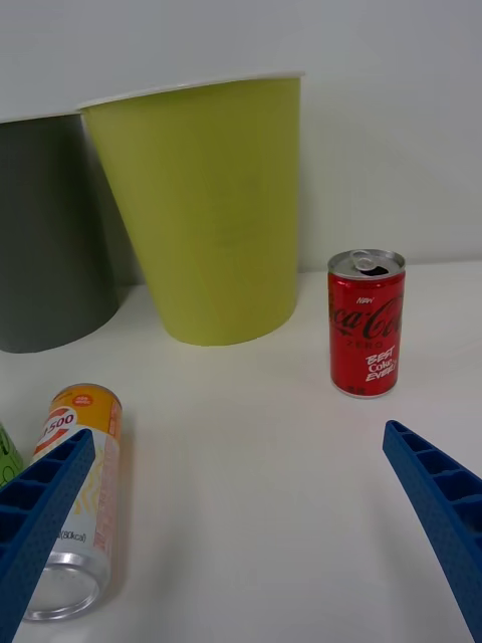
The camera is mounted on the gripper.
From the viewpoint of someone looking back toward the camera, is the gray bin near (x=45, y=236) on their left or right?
right
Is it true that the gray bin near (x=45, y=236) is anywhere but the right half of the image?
yes
